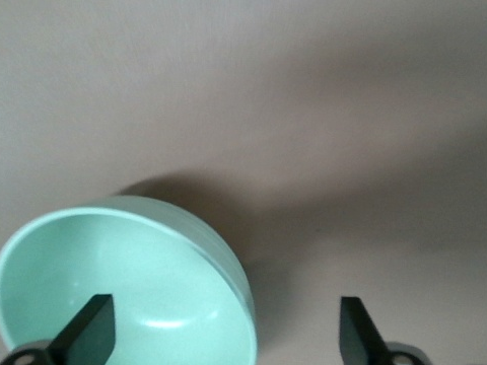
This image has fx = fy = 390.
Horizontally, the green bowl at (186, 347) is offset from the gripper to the left.
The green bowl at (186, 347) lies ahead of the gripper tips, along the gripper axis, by 5.5cm.
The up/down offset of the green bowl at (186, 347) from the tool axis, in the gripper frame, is 5.3cm down.
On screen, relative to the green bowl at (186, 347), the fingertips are higher.
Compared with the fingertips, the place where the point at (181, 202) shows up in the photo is higher.
